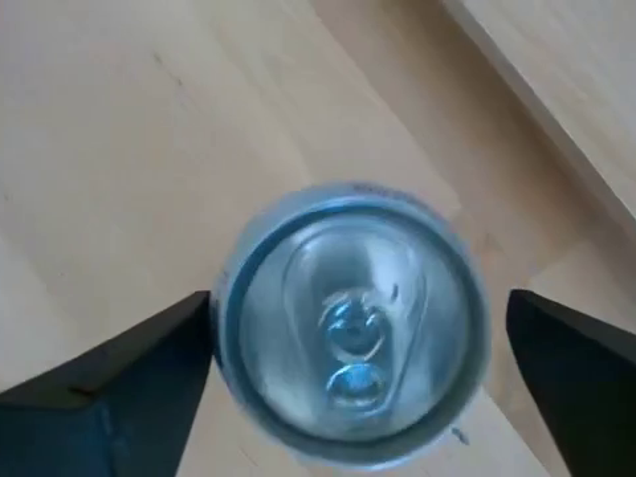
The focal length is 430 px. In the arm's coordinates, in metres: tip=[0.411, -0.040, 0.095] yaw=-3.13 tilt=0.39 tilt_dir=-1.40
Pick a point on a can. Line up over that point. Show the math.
Can: at (350, 304)
Spot straight below the gripper: (363, 312)
Error right in the picture ≈ -0.003 m
Error up in the picture ≈ 0.003 m
Picture right, in the arm's axes = (cos(yaw), sin(yaw)) = (cos(-3.13), sin(-3.13)) = (-1.000, -0.012)
Picture up, in the arm's axes = (-sin(yaw), cos(yaw)) = (0.012, -1.000)
Move = error right × picture right + error up × picture up = -0.003 × (-1.000, -0.012) + 0.003 × (0.012, -1.000) = (0.003, -0.003) m
Target = tip + move = (0.411, -0.040) + (0.003, -0.003) = (0.414, -0.043) m
Distance to move = √(0.003² + (-0.003)²) = 0.004 m
Already lined up (within 0.02 m)? 0.004 < 0.02, so yes
